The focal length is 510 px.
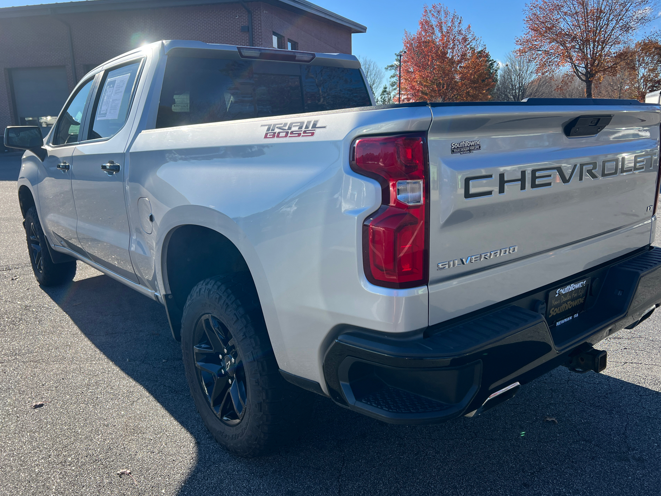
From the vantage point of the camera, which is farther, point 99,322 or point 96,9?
point 96,9

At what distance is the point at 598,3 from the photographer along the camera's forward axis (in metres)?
27.1

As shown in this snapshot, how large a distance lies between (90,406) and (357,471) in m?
1.66

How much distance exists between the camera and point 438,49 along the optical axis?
3650 cm

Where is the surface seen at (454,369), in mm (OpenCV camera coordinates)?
(402, 395, 1645)

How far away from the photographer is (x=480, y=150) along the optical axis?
5.83ft

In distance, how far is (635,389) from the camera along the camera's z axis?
3.00 meters

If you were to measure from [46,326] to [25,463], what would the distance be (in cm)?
198

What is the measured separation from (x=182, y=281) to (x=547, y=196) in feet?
6.50

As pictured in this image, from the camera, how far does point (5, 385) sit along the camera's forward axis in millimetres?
3280

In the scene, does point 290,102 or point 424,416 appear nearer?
point 424,416

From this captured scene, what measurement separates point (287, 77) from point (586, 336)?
261 cm

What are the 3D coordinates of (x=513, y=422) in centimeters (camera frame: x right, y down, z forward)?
(99, 94, 274)

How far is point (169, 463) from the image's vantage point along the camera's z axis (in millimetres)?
2493

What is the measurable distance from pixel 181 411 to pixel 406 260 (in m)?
1.92

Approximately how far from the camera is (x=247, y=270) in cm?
256

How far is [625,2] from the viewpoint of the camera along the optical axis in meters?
26.8

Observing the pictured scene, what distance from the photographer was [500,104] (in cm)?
183

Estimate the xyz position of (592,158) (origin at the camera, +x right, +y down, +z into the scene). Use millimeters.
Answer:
(1159, -396, 2223)

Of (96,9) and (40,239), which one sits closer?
(40,239)

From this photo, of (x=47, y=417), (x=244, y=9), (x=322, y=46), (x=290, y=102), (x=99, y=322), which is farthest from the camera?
(x=322, y=46)

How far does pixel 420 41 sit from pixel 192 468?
38954 millimetres

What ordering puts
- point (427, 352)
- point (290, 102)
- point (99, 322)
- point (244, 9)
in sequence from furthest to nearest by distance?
point (244, 9) → point (99, 322) → point (290, 102) → point (427, 352)
